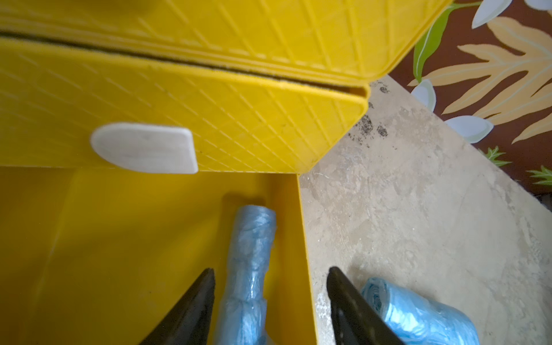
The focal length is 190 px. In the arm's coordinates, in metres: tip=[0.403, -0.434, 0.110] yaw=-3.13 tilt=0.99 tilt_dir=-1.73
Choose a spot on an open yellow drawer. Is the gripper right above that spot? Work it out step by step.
Open yellow drawer: pixel (119, 239)
Spot straight below the gripper: (255, 280)
Offset right in the picture ≈ -0.108 m
Offset up in the picture ≈ 0.028 m
Picture right, in the arm's axes = (cos(yaw), sin(yaw)) = (cos(-3.13), sin(-3.13)) = (-1.000, -0.012)
Picture up, in the arm's axes = (-sin(yaw), cos(yaw)) = (0.012, -1.000)
Move = offset right × picture right + offset up × picture up = -0.108 × (-1.000, -0.012) + 0.028 × (0.012, -1.000) = (0.108, -0.027) m
New position = tip + move = (0.403, -0.434) + (0.108, -0.027) = (0.511, -0.461) m
Distance to move = √(0.108² + (-0.027)²) = 0.111 m
Lined up (within 0.02 m)? 0.111 ≥ 0.02, so no
